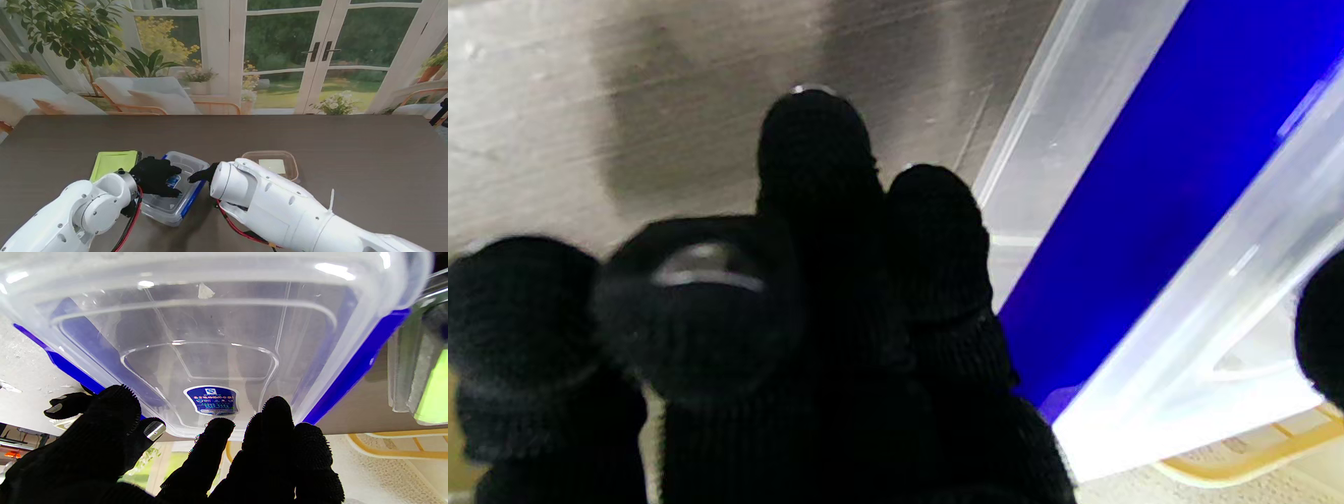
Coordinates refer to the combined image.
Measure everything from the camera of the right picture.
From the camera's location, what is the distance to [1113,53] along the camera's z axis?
15.9 cm

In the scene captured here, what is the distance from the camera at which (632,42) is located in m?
0.10

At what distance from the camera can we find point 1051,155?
0.575 ft

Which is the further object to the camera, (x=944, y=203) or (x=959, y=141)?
(x=959, y=141)

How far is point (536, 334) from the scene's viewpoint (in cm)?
6.5

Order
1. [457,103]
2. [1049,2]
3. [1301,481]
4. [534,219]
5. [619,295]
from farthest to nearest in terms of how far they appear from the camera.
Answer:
[1301,481]
[1049,2]
[534,219]
[457,103]
[619,295]

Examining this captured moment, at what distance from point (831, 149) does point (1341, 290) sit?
81 millimetres

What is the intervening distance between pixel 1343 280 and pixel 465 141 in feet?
0.51

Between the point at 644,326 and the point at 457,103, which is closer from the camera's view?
the point at 644,326

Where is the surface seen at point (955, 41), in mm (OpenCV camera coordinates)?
(14, -52, 134)

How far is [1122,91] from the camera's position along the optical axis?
0.558 feet

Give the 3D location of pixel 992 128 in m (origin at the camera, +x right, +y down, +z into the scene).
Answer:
(0.027, -0.035, 0.160)

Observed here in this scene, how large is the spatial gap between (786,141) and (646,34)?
1.49 inches

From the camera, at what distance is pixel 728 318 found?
0.06 meters

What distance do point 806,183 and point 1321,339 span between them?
0.271 feet

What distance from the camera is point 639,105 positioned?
110mm

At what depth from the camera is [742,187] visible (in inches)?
5.35

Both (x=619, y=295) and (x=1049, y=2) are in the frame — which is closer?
(x=619, y=295)

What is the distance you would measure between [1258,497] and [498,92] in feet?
1.71

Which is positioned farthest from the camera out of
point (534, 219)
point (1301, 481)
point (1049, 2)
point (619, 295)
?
point (1301, 481)

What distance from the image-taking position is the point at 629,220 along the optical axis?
0.420ft

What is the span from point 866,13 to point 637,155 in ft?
0.20

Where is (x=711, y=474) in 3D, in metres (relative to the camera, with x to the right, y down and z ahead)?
(-0.025, 0.030, 0.075)
